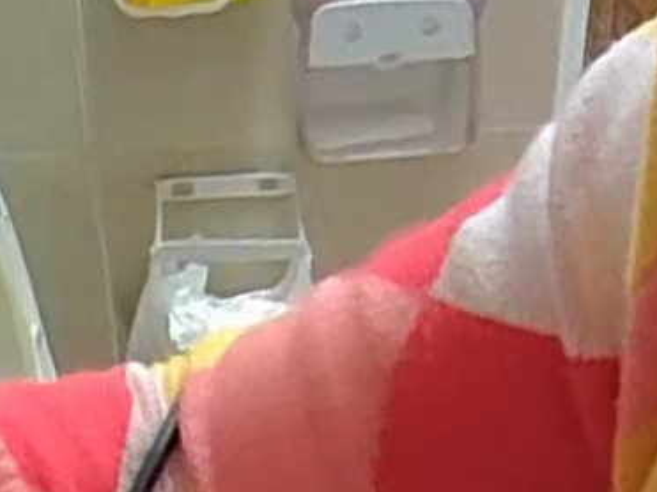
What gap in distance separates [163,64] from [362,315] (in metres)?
1.28

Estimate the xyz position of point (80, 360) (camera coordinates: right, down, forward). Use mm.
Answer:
(-334, 154, 1809)

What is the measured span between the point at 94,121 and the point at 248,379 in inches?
50.23

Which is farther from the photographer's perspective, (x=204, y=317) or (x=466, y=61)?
(x=204, y=317)

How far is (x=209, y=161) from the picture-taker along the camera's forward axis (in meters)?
1.65

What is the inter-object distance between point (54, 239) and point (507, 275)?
1.43 m

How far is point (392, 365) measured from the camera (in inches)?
12.22

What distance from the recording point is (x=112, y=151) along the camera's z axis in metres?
1.62

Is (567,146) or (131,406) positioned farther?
(131,406)

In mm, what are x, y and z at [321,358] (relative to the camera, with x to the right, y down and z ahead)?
(-2, 27, 325)

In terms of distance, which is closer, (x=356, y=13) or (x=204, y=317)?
(x=356, y=13)

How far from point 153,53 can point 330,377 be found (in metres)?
1.27

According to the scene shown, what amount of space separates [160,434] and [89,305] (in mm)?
1436

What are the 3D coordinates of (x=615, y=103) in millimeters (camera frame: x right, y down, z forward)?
(63, -31, 290)

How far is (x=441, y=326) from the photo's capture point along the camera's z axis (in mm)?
299

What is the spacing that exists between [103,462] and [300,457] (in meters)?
0.05

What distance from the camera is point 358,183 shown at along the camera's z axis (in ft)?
5.13

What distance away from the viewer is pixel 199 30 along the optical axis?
1539 mm

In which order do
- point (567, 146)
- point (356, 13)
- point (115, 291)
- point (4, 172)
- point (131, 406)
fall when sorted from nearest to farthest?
point (567, 146)
point (131, 406)
point (356, 13)
point (4, 172)
point (115, 291)

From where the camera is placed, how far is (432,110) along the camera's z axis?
1.52m

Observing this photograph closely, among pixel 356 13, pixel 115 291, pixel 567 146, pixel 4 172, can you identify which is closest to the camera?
pixel 567 146

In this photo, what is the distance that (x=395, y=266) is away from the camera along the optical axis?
0.32 metres

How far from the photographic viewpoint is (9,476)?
1.003ft
